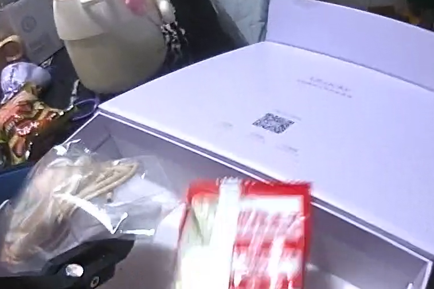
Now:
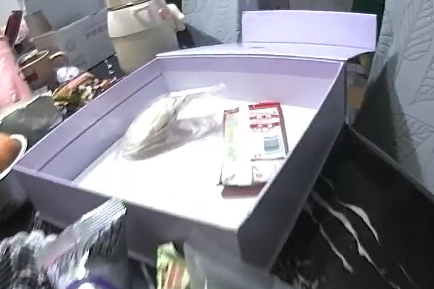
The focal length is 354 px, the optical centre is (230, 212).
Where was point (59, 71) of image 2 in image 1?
[5, 72]
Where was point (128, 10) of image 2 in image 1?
[76, 0]
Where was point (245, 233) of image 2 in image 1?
out of view
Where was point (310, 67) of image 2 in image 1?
[365, 241]
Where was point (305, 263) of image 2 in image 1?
out of view
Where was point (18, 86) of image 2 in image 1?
out of view
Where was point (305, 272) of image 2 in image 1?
out of view
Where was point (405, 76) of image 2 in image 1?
out of view
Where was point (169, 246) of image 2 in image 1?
out of view
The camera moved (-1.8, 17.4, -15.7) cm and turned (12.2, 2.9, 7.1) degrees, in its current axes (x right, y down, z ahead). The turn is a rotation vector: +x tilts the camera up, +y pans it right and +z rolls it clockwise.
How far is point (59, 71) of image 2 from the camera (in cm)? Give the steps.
Same point in image 1: (5, 72)
Lens distortion: too large to triangulate
Depth ≈ 49.9 cm
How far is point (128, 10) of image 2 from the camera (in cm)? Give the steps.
Same point in image 1: (76, 0)
Lens distortion: too large to triangulate
Depth ≈ 41.6 cm
